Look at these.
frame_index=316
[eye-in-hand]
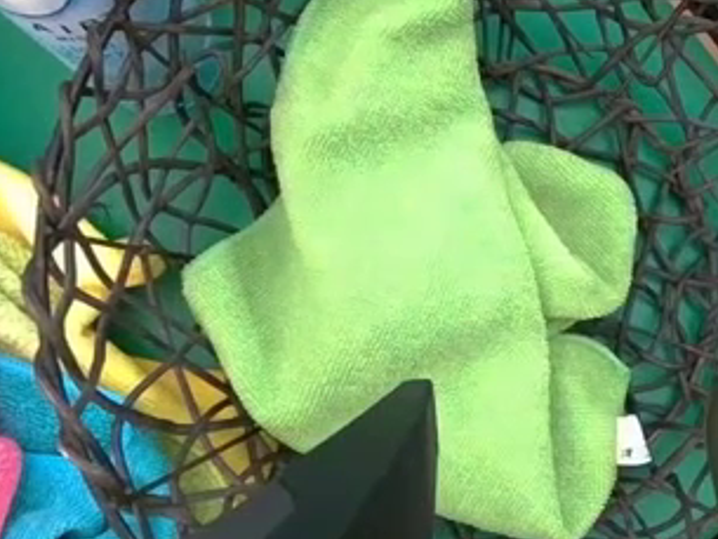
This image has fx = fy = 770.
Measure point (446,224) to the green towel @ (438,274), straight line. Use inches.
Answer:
0.7
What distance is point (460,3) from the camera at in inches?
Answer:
10.2
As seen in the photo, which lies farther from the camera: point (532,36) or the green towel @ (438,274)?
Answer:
point (532,36)
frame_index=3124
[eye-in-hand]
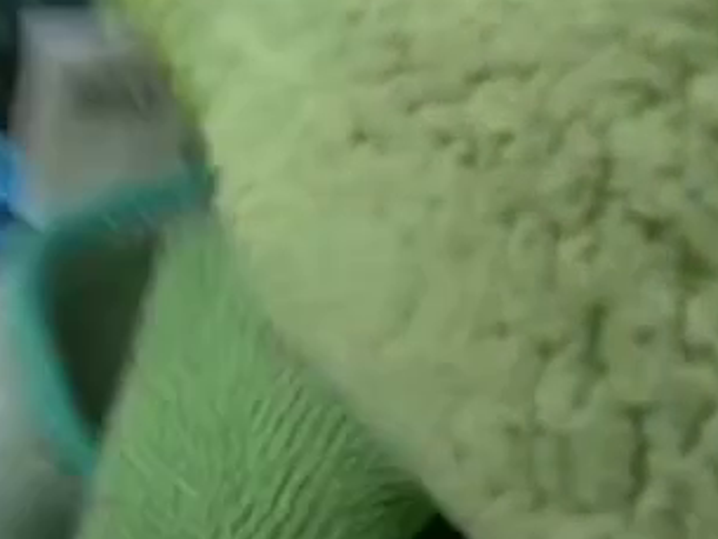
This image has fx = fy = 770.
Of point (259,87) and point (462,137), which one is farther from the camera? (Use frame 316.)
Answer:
point (259,87)
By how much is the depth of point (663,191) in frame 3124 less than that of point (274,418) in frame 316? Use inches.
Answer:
9.4
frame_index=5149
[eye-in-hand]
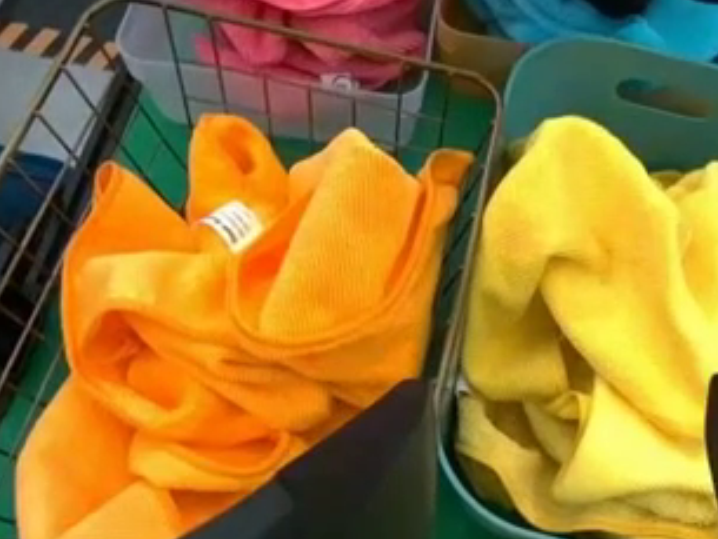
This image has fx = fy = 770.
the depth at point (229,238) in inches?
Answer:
13.6
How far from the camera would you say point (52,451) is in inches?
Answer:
14.4
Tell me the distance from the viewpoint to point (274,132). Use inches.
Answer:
20.8
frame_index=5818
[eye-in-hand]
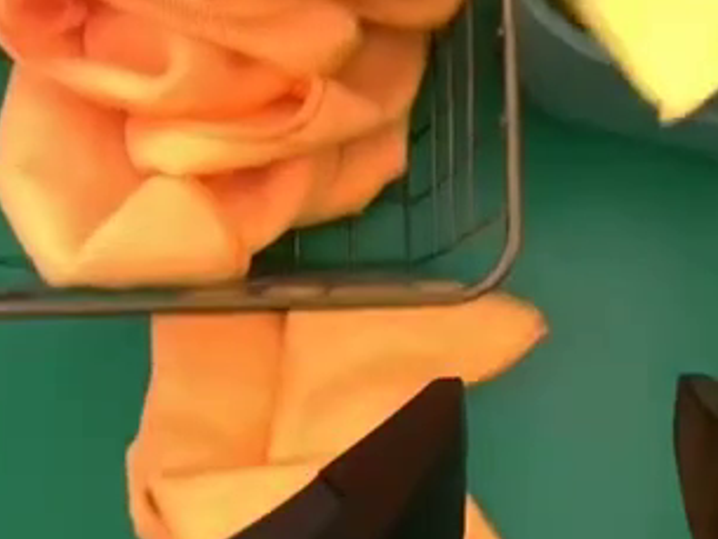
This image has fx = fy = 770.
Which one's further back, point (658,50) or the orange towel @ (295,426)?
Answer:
orange towel @ (295,426)
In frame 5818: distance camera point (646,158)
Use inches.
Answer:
14.0
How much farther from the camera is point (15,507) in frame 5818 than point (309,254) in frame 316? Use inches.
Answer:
2.9
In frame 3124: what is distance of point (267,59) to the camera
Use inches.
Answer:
2.5
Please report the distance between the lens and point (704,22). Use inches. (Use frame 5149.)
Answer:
17.0
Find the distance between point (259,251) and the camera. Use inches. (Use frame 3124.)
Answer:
2.5
